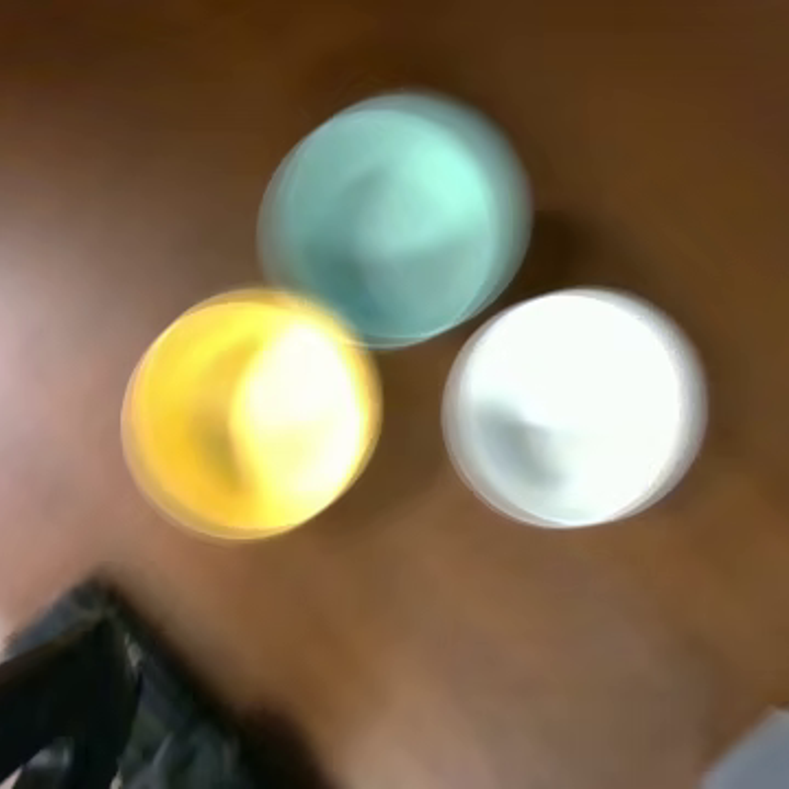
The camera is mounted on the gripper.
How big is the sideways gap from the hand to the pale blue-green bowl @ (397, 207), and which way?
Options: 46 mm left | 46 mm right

46 mm left

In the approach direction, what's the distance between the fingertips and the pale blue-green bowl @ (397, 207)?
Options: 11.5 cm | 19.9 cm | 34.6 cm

34.6 cm

